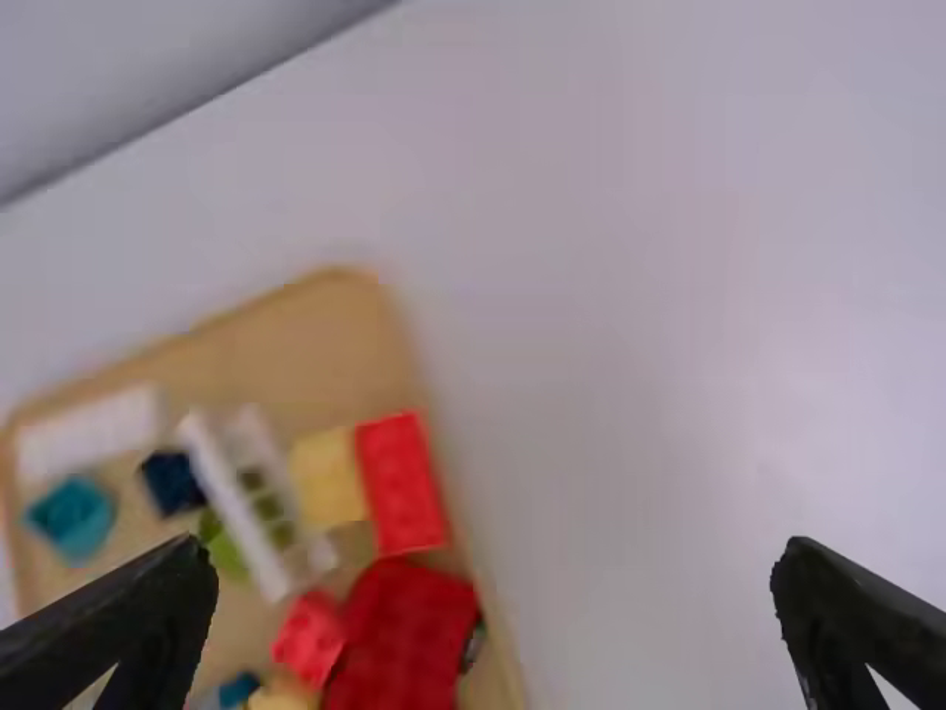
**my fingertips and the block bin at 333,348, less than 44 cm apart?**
yes

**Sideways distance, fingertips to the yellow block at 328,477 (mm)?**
Best guess: 75 mm left.

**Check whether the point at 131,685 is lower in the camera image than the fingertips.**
Yes.

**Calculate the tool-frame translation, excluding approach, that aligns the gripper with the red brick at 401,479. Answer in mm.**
Go 40 mm left and 98 mm down.

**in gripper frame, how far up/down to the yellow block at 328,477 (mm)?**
It's 98 mm down.

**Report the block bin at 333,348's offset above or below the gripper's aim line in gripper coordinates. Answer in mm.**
It's 54 mm down.

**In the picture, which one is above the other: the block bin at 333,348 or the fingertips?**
The block bin at 333,348 appears above the fingertips in the picture.

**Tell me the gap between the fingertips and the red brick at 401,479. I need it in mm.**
About 183 mm.

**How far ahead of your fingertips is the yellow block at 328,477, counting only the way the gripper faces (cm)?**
About 15.3 cm.

